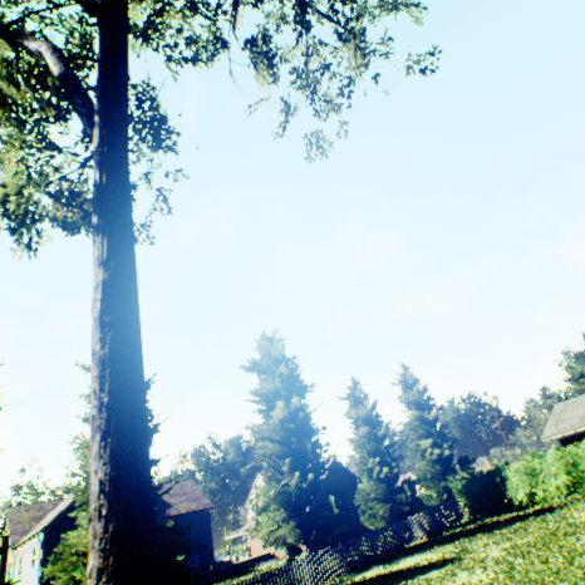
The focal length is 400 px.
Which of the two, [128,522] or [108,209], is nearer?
[128,522]

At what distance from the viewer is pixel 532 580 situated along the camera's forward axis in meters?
9.67

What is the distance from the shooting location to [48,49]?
835 cm

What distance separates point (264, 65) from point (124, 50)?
6098 millimetres

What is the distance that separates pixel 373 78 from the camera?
38.3 ft

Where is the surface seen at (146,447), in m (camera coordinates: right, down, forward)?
(-1.64, 1.76, 4.62)

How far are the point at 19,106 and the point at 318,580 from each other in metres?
20.2

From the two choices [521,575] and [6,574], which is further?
[6,574]

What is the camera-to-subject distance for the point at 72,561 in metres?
15.2

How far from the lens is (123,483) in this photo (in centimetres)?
423

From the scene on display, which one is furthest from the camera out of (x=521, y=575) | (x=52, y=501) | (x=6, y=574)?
(x=52, y=501)

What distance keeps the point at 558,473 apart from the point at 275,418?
17406 mm

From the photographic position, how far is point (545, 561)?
1123cm

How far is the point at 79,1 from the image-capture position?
6.79m

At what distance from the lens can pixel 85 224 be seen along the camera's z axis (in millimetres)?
9189

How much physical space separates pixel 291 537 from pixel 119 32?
20.9 m

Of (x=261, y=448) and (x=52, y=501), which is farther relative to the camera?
(x=52, y=501)

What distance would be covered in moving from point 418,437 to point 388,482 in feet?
24.2

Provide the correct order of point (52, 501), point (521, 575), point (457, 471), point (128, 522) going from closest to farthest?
point (128, 522)
point (521, 575)
point (457, 471)
point (52, 501)

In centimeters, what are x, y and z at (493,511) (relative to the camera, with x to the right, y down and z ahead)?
(1329, 1442, 2570)

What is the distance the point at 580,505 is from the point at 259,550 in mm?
34102

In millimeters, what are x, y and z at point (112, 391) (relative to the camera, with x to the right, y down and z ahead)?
(-2019, 1118, 4636)

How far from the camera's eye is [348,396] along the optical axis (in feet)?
96.7
